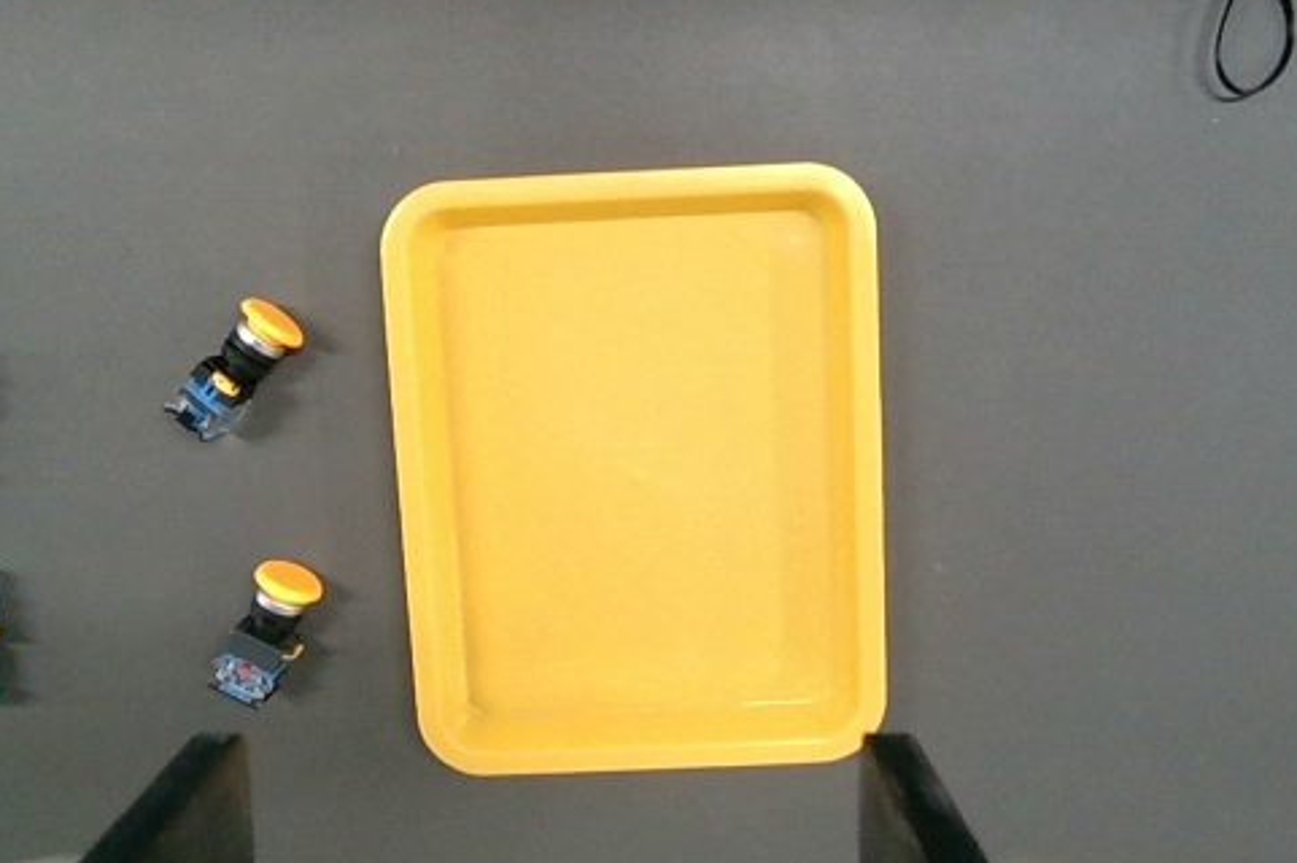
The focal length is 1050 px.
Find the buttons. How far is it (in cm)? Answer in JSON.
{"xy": [238, 368], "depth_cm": 57.2}
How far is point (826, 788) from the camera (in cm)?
62.2
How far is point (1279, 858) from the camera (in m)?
0.620
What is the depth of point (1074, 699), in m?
0.611
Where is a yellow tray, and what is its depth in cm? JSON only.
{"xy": [640, 467], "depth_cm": 60.0}
